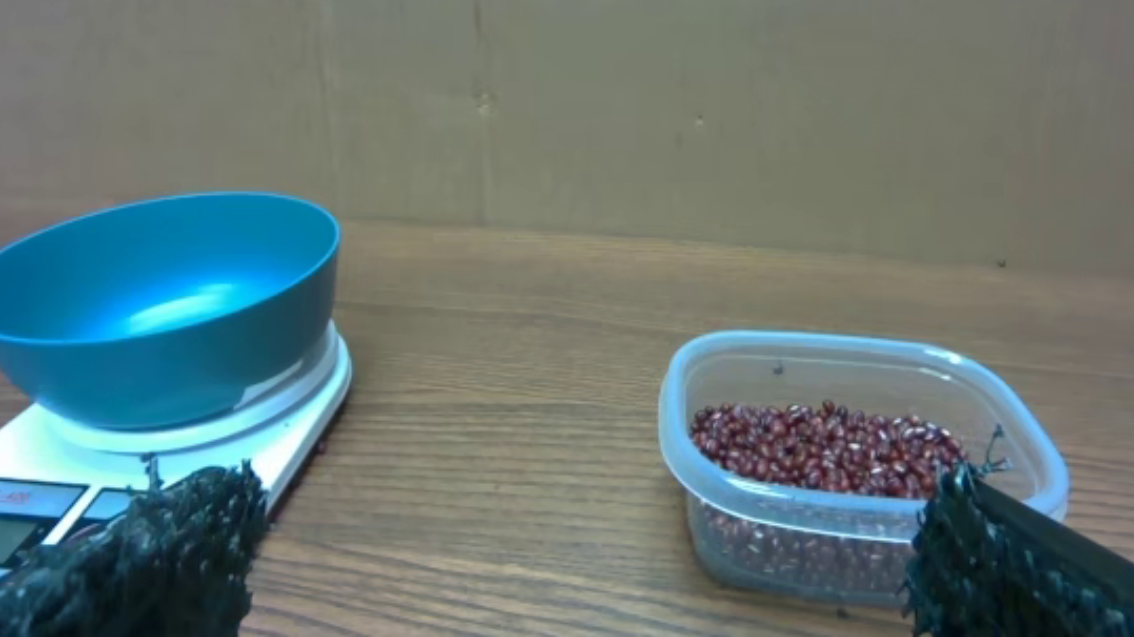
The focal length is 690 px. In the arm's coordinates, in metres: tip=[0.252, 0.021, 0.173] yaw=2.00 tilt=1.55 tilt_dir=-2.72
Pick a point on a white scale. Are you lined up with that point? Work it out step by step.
White scale: pixel (47, 480)
Where the gripper would land if lowered straight down: below the picture
Gap right in the picture ~ -0.248 m
Gap up in the picture ~ 0.163 m
Picture right, in the arm's axes = (cos(yaw), sin(yaw)) = (cos(2.00), sin(2.00)) = (-0.416, 0.909)
Picture up, in the arm's axes = (-sin(yaw), cos(yaw)) = (-0.909, -0.416)
Move = gap right * picture right + gap up * picture up = -0.248 * (-0.416, 0.909) + 0.163 * (-0.909, -0.416) = (-0.045, -0.293) m
Target = tip + move = (0.252, 0.021) + (-0.045, -0.293) = (0.207, -0.272) m
Distance to move = sqrt((-0.045)**2 + (-0.293)**2) = 0.296 m
Lined up (within 0.02 m)? 0.296 >= 0.02, so no
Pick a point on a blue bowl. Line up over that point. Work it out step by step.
Blue bowl: pixel (150, 307)
Where the gripper would land if lowered straight down: below the picture
Gap right in the picture ~ -0.260 m
Gap up in the picture ~ 0.275 m
Picture right, in the arm's axes = (cos(yaw), sin(yaw)) = (cos(2.00), sin(2.00)) = (-0.416, 0.909)
Picture up, in the arm's axes = (-sin(yaw), cos(yaw)) = (-0.909, -0.416)
Move = gap right * picture right + gap up * picture up = -0.260 * (-0.416, 0.909) + 0.275 * (-0.909, -0.416) = (-0.142, -0.351) m
Target = tip + move = (0.252, 0.021) + (-0.142, -0.351) = (0.110, -0.330) m
Distance to move = sqrt((-0.142)**2 + (-0.351)**2) = 0.379 m
Already lined up (within 0.02 m)? 0.379 >= 0.02, so no
